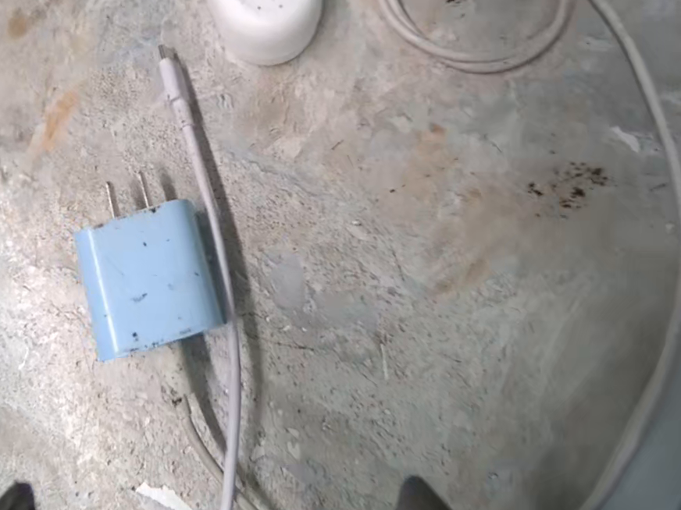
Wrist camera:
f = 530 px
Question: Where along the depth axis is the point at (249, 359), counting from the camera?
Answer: 194mm

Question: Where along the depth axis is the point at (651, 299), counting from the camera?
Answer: 220mm

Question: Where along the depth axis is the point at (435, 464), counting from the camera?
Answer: 201mm

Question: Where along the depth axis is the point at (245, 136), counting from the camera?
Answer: 202mm

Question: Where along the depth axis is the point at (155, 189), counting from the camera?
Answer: 194mm

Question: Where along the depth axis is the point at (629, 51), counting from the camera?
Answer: 225mm

